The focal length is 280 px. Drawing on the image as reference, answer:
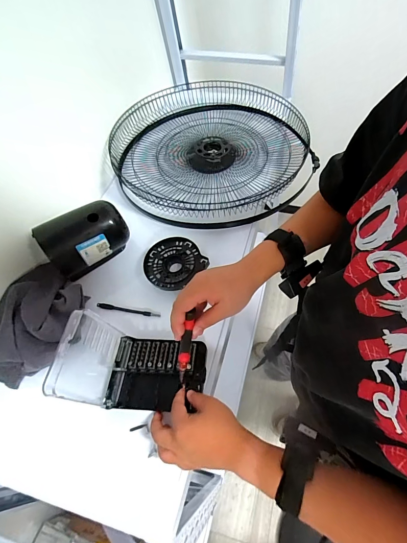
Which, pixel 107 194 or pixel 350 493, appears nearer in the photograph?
pixel 350 493

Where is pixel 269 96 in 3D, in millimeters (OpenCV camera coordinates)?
(196, -511, 776)

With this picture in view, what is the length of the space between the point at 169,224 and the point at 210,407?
400 millimetres

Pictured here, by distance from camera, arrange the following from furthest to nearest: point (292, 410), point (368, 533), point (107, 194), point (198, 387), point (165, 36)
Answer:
point (292, 410)
point (165, 36)
point (107, 194)
point (198, 387)
point (368, 533)

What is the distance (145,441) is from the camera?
46.4 centimetres

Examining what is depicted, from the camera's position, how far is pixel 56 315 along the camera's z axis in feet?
1.752

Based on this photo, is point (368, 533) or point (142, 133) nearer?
point (368, 533)

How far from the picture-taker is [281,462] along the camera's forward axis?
0.330 m

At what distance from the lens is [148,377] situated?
1.606ft

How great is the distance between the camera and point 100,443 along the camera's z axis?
0.471 metres

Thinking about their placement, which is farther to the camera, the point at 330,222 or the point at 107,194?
the point at 107,194

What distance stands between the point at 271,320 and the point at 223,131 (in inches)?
38.80

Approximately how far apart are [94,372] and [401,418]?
17.87 inches

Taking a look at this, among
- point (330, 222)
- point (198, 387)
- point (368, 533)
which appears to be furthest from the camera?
point (198, 387)

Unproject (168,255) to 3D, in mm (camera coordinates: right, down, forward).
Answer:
(-66, -37, 595)

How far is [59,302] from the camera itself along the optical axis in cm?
55.6

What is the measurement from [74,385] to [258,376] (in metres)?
1.000

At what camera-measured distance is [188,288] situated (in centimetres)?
37.6

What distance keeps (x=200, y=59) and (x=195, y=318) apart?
876 mm

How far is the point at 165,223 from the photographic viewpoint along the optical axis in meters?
0.661

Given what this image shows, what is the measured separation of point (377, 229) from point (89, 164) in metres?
1.406

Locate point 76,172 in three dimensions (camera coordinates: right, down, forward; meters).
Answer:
(-0.577, -0.471, 1.388)

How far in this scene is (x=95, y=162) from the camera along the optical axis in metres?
1.388
